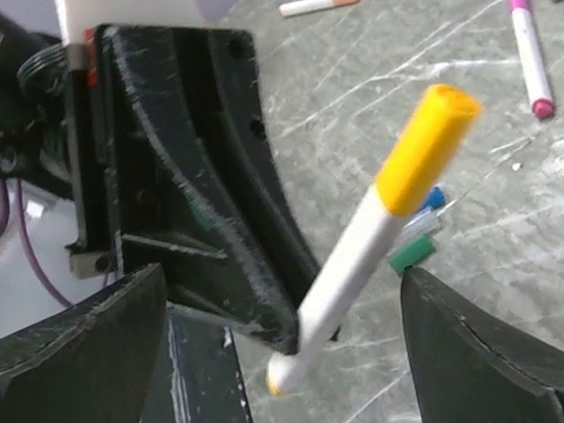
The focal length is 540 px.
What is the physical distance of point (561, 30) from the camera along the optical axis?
0.353 metres

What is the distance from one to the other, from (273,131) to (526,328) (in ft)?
1.058

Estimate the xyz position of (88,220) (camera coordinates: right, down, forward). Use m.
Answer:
(-0.074, 0.003, 0.209)

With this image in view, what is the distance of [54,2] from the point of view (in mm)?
705

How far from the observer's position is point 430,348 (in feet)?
0.366

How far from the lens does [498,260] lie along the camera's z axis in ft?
1.037

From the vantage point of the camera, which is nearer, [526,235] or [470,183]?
[526,235]

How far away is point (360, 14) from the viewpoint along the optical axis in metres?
0.523

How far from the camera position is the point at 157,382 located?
0.489m

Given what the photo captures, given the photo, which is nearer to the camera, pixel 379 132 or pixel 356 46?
pixel 379 132

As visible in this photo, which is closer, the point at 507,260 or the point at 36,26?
the point at 507,260

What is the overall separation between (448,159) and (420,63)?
343 millimetres

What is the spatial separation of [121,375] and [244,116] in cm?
11.5

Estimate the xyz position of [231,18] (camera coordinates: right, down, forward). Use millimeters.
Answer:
(-68, -261, 731)

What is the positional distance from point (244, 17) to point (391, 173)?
631mm

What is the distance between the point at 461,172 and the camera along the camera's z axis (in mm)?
361

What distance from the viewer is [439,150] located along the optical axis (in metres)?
0.114

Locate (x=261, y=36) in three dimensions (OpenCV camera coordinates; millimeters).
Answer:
(-24, -209, 646)

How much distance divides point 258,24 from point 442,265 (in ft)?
1.444

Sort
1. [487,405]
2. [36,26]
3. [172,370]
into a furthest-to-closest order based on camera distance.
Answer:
[36,26]
[172,370]
[487,405]

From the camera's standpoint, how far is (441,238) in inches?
13.82

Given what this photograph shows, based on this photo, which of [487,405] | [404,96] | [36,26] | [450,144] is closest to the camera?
[487,405]
